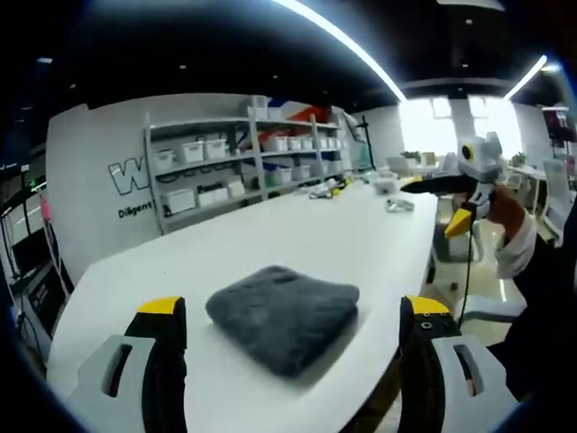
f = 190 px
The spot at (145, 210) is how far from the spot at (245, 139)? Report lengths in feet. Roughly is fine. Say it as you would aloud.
Seven feet.
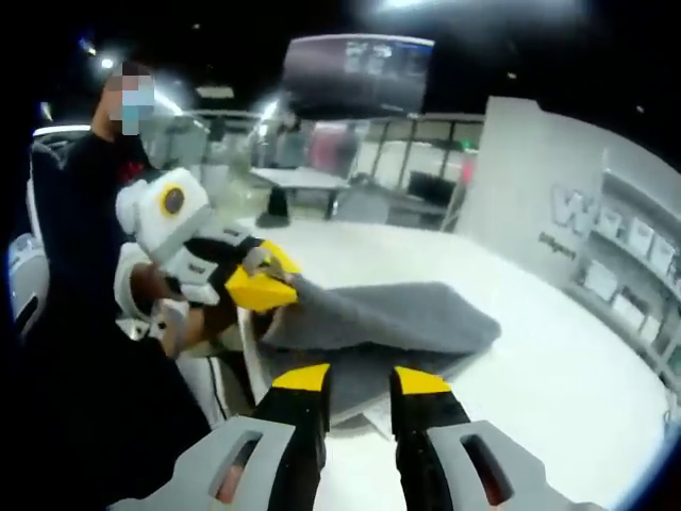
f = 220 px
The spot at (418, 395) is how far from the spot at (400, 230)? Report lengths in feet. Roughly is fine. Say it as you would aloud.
Three feet.
